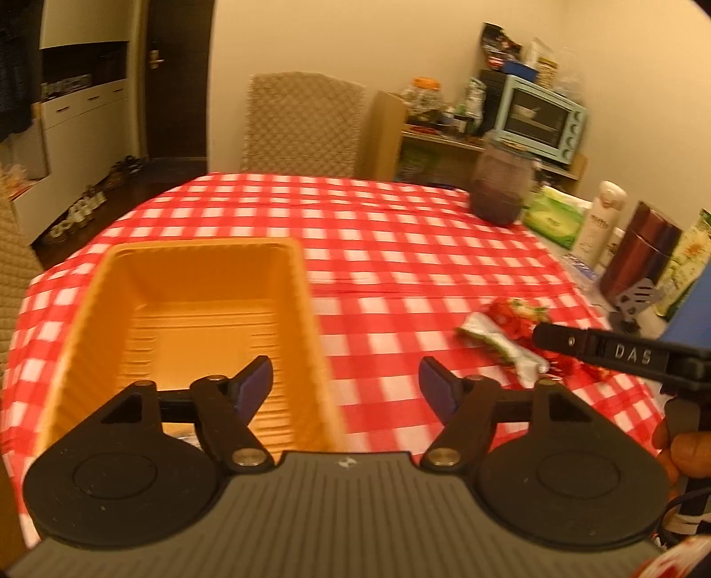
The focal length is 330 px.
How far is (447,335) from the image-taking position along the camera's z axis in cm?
36.6

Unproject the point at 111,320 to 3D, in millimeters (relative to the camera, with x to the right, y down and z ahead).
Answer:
(-233, 39, 267)

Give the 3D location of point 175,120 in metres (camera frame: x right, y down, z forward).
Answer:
(-1.638, -1.534, 2.599)

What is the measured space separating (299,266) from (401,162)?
1.281 meters

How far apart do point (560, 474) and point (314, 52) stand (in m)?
1.513

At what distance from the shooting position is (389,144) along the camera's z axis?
1.159 m

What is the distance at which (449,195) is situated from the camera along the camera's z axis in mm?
735

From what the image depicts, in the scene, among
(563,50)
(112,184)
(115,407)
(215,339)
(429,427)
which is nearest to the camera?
(115,407)

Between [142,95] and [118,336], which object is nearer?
[118,336]

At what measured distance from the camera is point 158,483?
46 millimetres

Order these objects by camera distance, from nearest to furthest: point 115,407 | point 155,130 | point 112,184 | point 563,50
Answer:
point 115,407
point 563,50
point 112,184
point 155,130

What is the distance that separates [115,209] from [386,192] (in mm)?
2226

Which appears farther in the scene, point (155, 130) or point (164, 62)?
point (155, 130)

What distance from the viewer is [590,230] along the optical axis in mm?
524

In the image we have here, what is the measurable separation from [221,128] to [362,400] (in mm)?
1422

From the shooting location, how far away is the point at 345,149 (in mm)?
1222

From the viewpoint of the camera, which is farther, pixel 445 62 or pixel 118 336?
pixel 445 62

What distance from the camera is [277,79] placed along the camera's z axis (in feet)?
3.390

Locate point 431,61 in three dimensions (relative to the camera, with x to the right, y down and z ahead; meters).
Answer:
(0.380, -0.985, 1.214)

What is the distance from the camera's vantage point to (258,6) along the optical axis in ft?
3.279

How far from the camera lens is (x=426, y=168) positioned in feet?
4.936

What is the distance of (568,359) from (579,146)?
1386 mm

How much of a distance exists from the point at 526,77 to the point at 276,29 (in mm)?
1050
